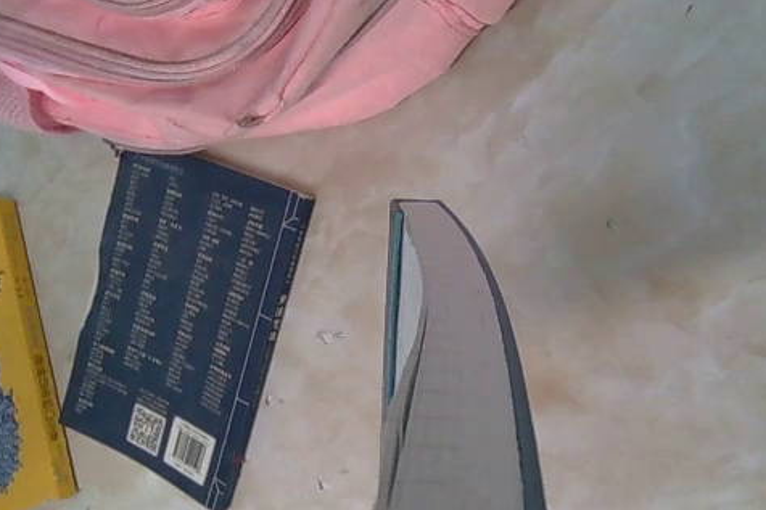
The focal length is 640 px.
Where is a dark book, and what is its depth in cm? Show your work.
Position in the image: (201, 242)
Opposite edges: (140, 461), (221, 166)
Size in pixels = sqrt((221 - 140)^2 + (461 - 166)^2) = 306 px
Physical size ≈ 18.1 cm
Distance from the camera = focal length * physical size / size in pixels = 640 * 18.1 / 306 = 37.9 cm
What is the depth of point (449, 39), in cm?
26.9
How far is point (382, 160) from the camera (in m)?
0.311
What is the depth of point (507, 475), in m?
0.065
